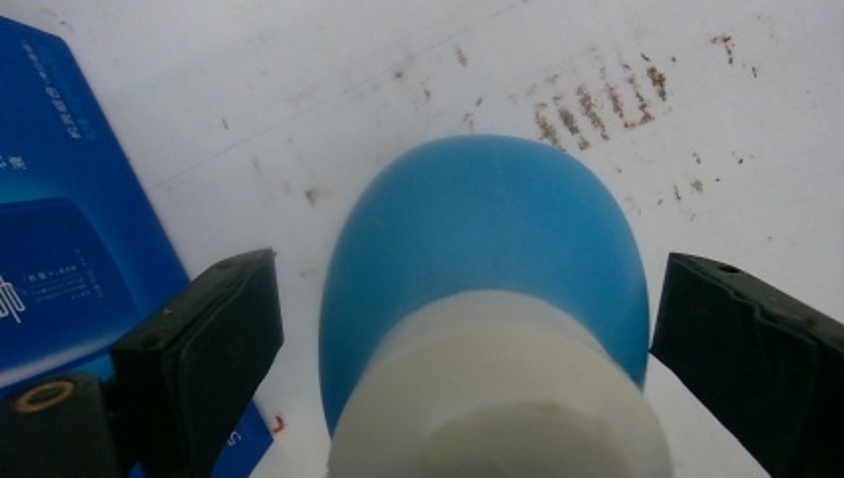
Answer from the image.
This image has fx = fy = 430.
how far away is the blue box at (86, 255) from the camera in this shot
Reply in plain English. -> It's about 0.183 meters away.
